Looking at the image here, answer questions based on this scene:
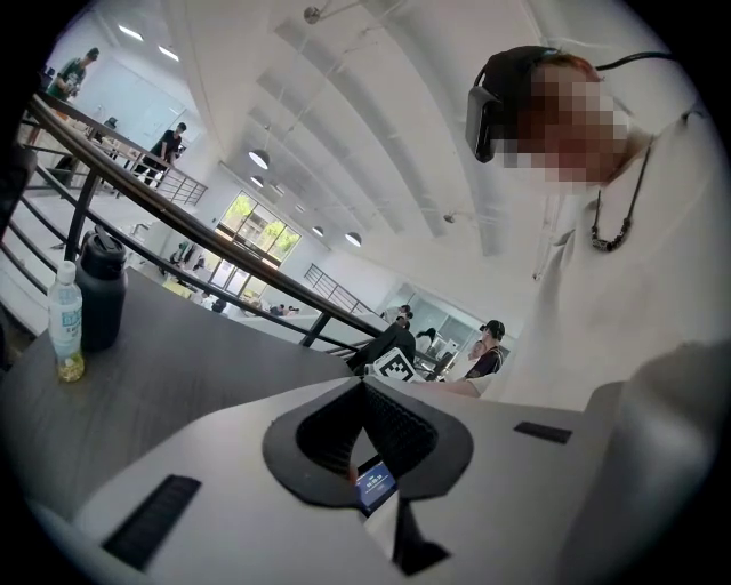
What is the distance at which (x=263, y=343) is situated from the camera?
628 mm

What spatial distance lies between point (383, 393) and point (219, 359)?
0.562 meters

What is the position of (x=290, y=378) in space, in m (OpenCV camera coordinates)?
(-0.279, 0.313, 0.565)

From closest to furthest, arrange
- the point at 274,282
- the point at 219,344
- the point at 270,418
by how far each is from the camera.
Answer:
the point at 270,418 → the point at 219,344 → the point at 274,282

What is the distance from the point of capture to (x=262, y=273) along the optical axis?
2.195ft

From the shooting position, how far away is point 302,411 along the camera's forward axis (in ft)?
0.208

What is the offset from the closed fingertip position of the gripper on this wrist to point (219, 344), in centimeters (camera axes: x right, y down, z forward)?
(-48.1, 11.1, 33.5)

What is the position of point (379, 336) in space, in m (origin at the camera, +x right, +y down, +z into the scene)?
(0.110, 0.368, 1.444)

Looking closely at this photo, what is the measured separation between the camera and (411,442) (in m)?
0.062

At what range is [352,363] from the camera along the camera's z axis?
51.45 inches

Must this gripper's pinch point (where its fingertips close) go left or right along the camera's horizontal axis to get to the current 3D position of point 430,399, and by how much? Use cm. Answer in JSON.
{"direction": "right", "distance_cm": 2.3}

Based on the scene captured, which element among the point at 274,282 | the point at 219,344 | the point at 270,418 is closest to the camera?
the point at 270,418

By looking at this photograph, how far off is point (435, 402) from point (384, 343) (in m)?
1.383

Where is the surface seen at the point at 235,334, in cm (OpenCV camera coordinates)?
(-48.8, 15.2, 54.4)

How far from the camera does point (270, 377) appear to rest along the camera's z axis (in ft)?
1.635

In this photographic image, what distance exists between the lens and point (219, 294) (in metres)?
0.595

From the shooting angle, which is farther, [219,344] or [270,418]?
[219,344]

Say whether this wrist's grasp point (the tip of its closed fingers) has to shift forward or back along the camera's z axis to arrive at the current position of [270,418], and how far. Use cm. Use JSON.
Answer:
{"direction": "back", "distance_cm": 5.5}

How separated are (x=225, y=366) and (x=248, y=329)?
24.8cm

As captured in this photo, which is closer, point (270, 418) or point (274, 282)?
point (270, 418)

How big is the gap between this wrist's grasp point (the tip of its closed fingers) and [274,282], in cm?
75.1

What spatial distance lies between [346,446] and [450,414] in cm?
6.5

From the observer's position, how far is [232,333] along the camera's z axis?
534 millimetres

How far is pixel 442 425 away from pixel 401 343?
1.448 meters

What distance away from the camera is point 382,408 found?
0.269ft

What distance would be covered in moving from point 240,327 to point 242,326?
1.5 centimetres
